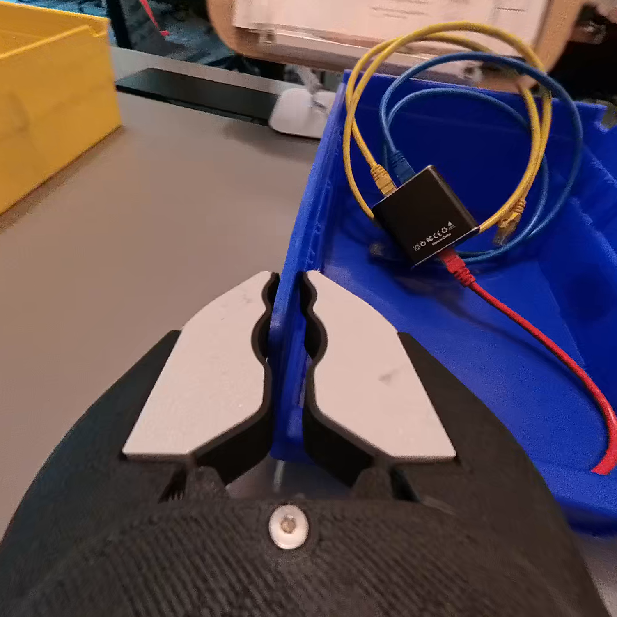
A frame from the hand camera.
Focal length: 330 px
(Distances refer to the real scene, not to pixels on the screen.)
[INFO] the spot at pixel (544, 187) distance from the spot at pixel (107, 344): 33.5 centimeters.
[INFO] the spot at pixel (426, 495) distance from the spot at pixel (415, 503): 0.6 centimeters.
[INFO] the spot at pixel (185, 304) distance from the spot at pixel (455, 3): 35.6 centimeters.
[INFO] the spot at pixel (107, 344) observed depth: 20.3 centimeters.
